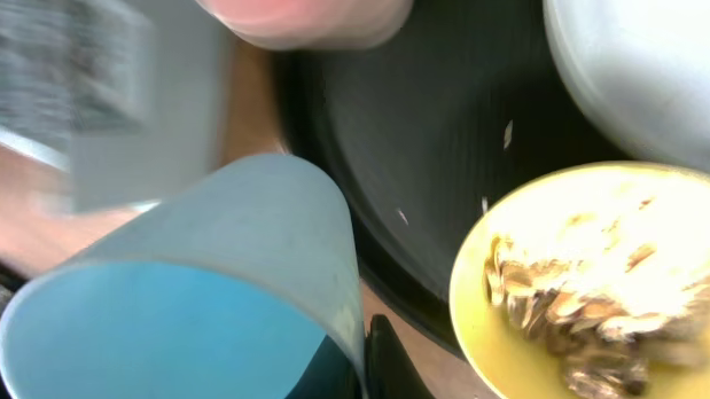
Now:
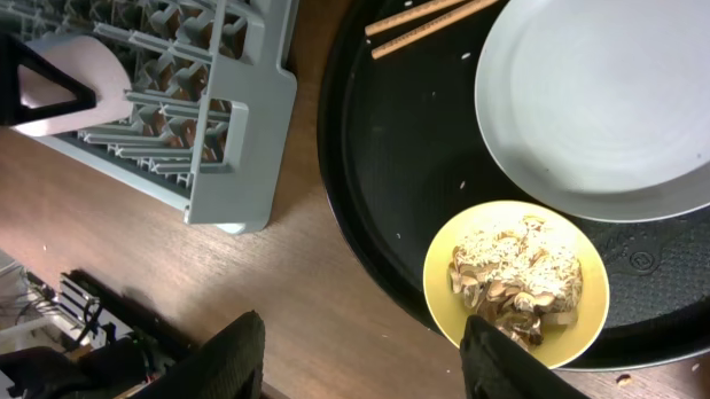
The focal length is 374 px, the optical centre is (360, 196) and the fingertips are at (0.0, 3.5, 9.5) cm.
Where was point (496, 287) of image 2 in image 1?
[565, 301]
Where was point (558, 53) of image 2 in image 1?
out of view
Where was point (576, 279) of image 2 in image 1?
out of view
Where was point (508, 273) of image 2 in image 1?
[589, 281]
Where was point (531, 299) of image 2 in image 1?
[631, 322]
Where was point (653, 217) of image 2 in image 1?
out of view
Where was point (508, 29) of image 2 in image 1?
out of view
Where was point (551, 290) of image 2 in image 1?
[661, 310]
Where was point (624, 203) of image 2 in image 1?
out of view
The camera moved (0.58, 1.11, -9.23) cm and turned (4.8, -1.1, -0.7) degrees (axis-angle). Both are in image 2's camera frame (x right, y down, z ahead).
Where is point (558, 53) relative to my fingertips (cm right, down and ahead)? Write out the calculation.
Match in image 1: out of view, so can't triangulate
Estimated depth ≈ 27.0 cm
Right of the camera ≈ 14.5 cm
Down from the camera ≈ -10.4 cm
Offset = (right, down, depth) − fingertips = (14.5, -10.4, 27.0) − (0.0, 3.5, 9.5) = (14.5, -13.9, 17.5) cm
Between the fingers? no
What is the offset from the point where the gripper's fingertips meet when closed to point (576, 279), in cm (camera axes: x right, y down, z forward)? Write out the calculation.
Match in image 1: out of view, so can't triangulate
Estimated depth ≈ 26.6 cm
Right of the camera ≈ 15.6 cm
Down from the camera ≈ 6.0 cm
Offset = (right, down, depth) − fingertips = (15.6, 6.0, 26.6) − (0.0, 3.5, 9.5) = (15.6, 2.5, 17.1) cm
Between the fingers? no
